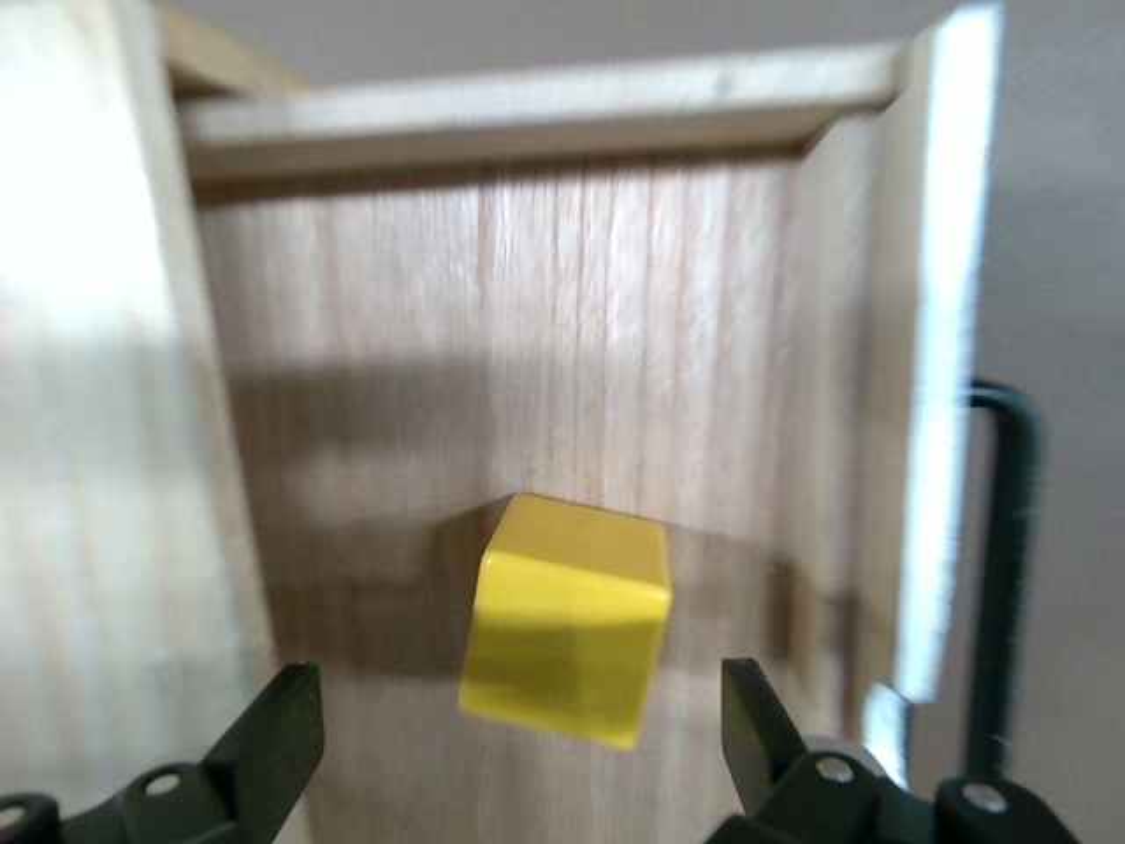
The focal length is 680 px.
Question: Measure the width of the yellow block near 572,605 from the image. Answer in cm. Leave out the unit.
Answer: 4.4

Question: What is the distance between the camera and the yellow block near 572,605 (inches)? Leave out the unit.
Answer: 6.2

